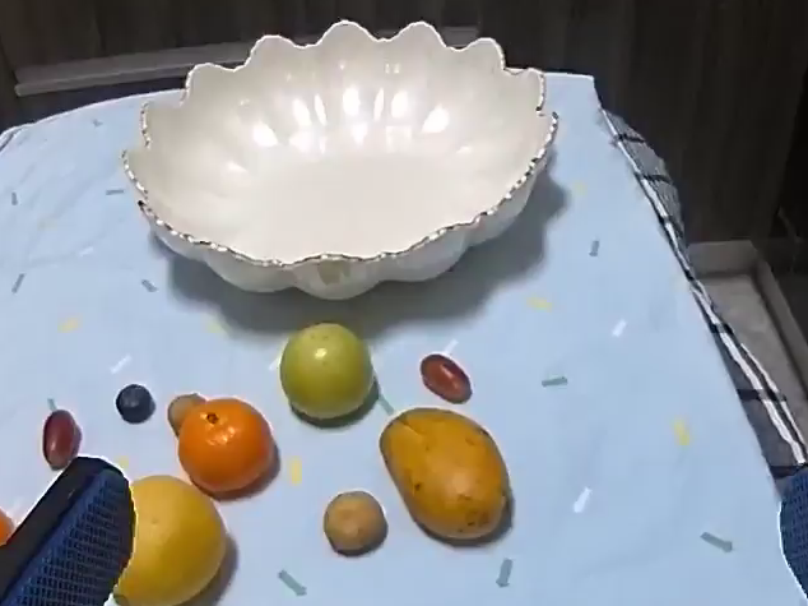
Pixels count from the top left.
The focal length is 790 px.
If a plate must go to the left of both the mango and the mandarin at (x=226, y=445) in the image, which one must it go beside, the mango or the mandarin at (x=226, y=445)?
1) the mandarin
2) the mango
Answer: 1
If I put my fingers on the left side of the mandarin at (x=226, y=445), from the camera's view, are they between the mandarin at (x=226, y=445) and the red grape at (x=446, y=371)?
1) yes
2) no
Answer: 2
